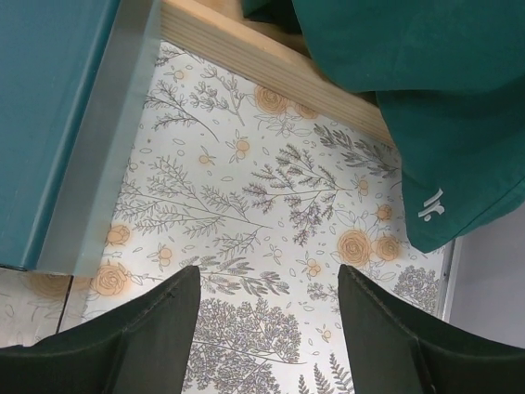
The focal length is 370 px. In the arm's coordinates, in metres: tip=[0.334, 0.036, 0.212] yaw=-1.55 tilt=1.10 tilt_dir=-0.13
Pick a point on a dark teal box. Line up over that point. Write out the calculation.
Dark teal box: at (64, 70)
Where the gripper would land: (210, 290)
Gap right in the picture ≈ -0.093 m
Gap up in the picture ≈ 0.098 m
Picture right, in the arm's axes = (cos(yaw), sin(yaw)) = (cos(-1.55), sin(-1.55)) = (0.021, -1.000)
Picture up, in the arm's axes = (-sin(yaw), cos(yaw)) = (1.000, 0.021)
Move = gap right * picture right + gap up * picture up = -0.093 * (0.021, -1.000) + 0.098 * (1.000, 0.021) = (0.096, 0.095) m
Target = tip + move = (0.334, 0.036) + (0.096, 0.095) = (0.430, 0.131) m
Length of the move = sqrt(0.096^2 + 0.095^2) = 0.135 m
Lined up already (within 0.02 m)? 0.135 >= 0.02, so no
